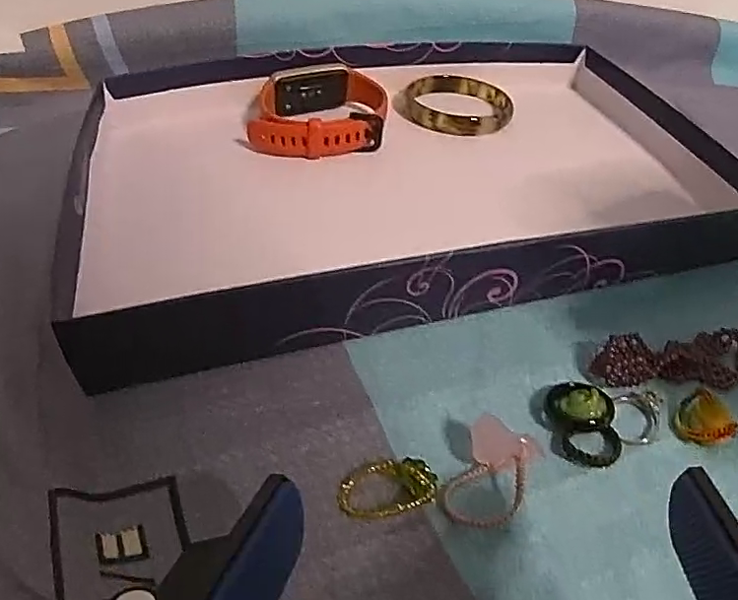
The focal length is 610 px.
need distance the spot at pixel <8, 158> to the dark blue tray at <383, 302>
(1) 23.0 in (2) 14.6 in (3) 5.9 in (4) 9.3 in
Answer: (4)
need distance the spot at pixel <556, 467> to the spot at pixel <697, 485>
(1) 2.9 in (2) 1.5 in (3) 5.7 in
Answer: (1)
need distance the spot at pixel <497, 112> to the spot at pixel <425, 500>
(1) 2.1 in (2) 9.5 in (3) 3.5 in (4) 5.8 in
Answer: (2)
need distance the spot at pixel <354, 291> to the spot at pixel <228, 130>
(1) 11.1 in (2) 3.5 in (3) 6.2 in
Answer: (3)
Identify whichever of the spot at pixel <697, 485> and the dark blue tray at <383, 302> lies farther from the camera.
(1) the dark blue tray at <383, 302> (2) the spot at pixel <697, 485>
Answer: (1)
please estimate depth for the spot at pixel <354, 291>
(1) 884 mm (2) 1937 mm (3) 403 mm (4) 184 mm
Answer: (4)
